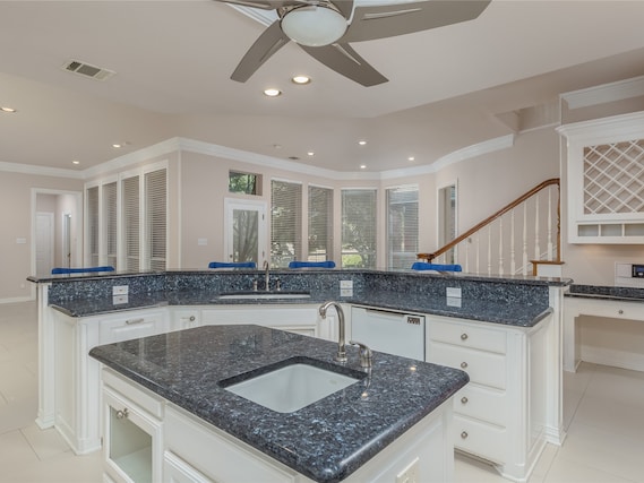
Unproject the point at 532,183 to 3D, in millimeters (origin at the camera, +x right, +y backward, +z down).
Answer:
(2843, -5017, -780)

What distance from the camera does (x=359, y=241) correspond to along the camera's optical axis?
8244 millimetres

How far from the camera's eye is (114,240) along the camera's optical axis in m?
7.40

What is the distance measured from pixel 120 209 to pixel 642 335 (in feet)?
25.8

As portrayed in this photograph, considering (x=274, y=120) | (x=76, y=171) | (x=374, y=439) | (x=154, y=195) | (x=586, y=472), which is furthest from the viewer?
(x=76, y=171)

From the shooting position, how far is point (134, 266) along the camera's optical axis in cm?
688

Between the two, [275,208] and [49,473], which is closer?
[49,473]

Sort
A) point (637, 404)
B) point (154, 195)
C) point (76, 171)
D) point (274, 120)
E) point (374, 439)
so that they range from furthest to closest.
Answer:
point (76, 171) > point (154, 195) > point (274, 120) > point (637, 404) > point (374, 439)

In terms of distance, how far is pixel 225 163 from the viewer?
20.0 ft

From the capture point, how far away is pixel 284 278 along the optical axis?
340 centimetres

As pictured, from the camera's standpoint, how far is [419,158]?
6.73m

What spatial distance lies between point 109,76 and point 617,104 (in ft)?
15.0

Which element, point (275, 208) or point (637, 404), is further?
point (275, 208)

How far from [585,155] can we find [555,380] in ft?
7.57

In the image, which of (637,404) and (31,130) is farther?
(31,130)

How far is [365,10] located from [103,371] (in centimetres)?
179

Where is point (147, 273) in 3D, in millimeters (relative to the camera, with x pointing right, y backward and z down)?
(-1473, -3168, 268)

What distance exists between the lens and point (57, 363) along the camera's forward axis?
2577mm

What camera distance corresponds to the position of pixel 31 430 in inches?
101

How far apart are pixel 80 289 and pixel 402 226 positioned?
6262mm

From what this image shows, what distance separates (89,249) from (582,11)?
29.8 ft

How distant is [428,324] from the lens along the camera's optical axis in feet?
7.59

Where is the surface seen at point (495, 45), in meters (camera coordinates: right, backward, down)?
(1.12, -2.41, -1.27)
